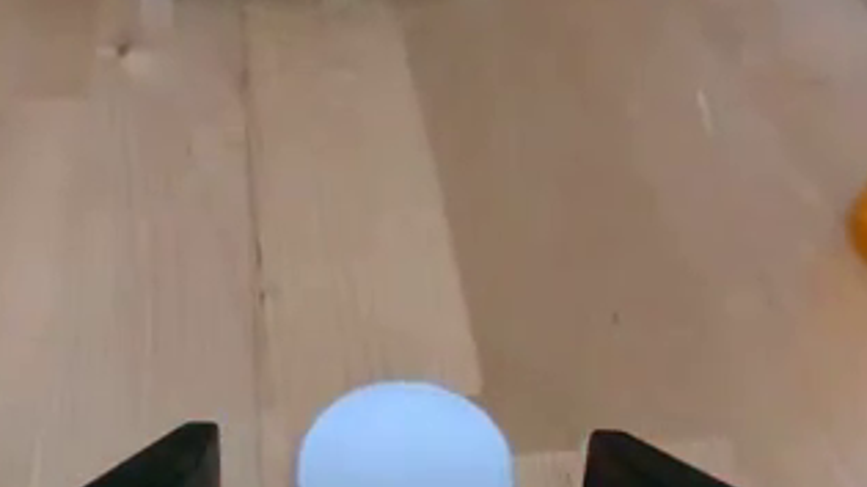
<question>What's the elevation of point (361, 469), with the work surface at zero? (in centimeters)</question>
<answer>5.8 cm</answer>
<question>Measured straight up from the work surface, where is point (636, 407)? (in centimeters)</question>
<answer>0.0 cm</answer>
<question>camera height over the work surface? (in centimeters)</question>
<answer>15.8 cm</answer>
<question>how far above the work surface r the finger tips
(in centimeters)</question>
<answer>6.0 cm</answer>
